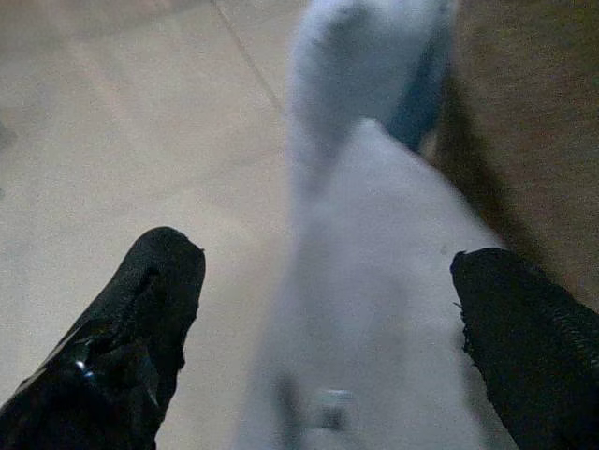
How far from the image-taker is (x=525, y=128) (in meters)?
0.172

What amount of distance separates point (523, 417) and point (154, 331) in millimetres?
70

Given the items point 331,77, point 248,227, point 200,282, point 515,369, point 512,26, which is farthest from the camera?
point 248,227

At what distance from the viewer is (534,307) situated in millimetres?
72

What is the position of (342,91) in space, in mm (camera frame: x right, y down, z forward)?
(29, -90, 265)

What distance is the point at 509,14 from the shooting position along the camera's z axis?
20.5 cm

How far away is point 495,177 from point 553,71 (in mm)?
52

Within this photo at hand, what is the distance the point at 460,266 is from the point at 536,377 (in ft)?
0.127

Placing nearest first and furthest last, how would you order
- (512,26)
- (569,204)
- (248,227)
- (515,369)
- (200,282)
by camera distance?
(515,369) → (200,282) → (569,204) → (512,26) → (248,227)

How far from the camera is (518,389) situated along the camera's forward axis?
0.234ft

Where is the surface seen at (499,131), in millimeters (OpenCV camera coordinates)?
(99, -44, 187)

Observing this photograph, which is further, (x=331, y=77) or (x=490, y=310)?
(x=331, y=77)

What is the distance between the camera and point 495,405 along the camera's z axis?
75mm

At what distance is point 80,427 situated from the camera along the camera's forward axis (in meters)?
0.061

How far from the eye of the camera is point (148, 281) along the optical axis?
0.073 meters

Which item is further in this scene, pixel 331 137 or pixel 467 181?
pixel 331 137

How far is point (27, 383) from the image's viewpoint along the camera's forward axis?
6.3cm

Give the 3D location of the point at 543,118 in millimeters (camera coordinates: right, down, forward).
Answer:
(106, -44, 164)

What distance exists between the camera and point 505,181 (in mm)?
182

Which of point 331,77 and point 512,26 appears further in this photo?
point 331,77

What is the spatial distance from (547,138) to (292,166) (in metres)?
0.262

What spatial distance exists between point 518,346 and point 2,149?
112.8 cm

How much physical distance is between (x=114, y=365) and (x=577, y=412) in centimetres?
7.8
